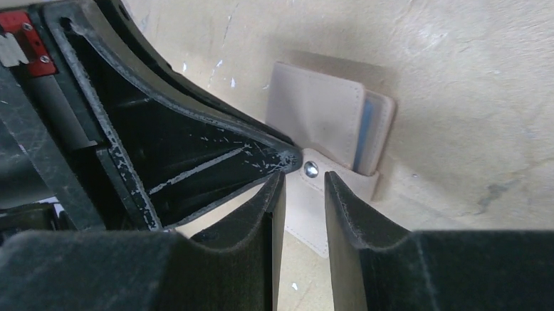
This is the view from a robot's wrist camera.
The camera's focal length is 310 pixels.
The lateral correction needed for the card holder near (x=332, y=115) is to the right.
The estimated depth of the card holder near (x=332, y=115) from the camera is seven inches.
